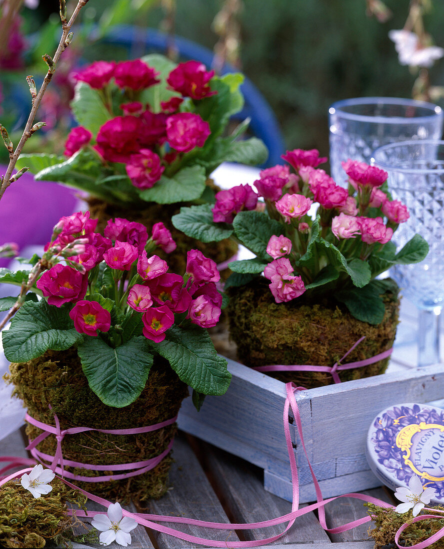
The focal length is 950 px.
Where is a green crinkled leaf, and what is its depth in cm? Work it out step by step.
Pixel: (195, 360)
Opposite edges: (166, 331), (225, 390)
Size in the image = sqrt((225 - 166)**2 + (390 - 331)**2) = 83 px
Real size ~ 5.4 cm
Depth = focal length * real size / size in the image = 950 * 5.4 / 83 = 61.8 cm
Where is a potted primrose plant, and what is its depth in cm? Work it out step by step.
Pixel: (309, 265)
Opposite edges: (287, 151), (331, 382)
Size in the image = sqrt((331 - 287)**2 + (382 - 151)**2) = 235 px
Real size ~ 17.0 cm
Depth = focal length * real size / size in the image = 950 * 17.0 / 235 = 68.7 cm
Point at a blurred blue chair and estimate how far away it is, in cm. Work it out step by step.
Pixel: (206, 56)
Opposite edges: (121, 25), (285, 148)
Size in the image = sqrt((285 - 121)**2 + (148 - 25)**2) = 205 px
Real size ~ 34.6 cm
Depth = focal length * real size / size in the image = 950 * 34.6 / 205 = 160.3 cm
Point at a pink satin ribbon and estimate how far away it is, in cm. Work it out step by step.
Pixel: (94, 467)
Opposite edges: (26, 447), (166, 454)
Size in the image = sqrt((166 - 26)**2 + (454 - 447)**2) = 140 px
Real size ~ 9.6 cm
Depth = focal length * real size / size in the image = 950 * 9.6 / 140 = 65.1 cm
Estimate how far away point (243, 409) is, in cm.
69.0
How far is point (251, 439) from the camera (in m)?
0.692
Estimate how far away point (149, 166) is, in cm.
77.2
